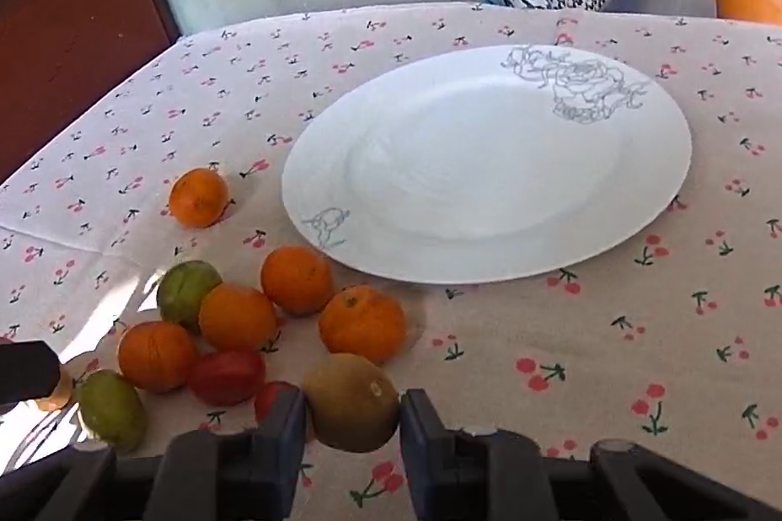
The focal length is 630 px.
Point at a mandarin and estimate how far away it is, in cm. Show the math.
Position in the image: (238, 318)
Endpoints: (198, 316), (276, 316)
Apparent size = 276 - 198 = 78 px
Physical size ≈ 3.2 cm
Depth = focal length * physical size / apparent size = 630 * 3.2 / 78 = 25.8 cm
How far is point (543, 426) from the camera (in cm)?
19.4
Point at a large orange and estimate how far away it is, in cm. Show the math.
Position in the image: (364, 321)
Endpoints: (323, 312), (405, 333)
Apparent size = sqrt((405 - 323)^2 + (333 - 312)^2) = 85 px
Physical size ≈ 3.1 cm
Depth = focal length * physical size / apparent size = 630 * 3.1 / 85 = 23.0 cm
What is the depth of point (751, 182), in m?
0.24
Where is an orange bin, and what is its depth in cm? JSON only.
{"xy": [747, 2], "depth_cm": 60.6}
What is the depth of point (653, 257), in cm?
23.3
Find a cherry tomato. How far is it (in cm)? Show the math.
Position in the image: (223, 378)
Endpoints: (227, 351), (227, 405)
Apparent size = 405 - 351 = 54 px
Physical size ≈ 2.1 cm
Depth = focal length * physical size / apparent size = 630 * 2.1 / 54 = 24.5 cm
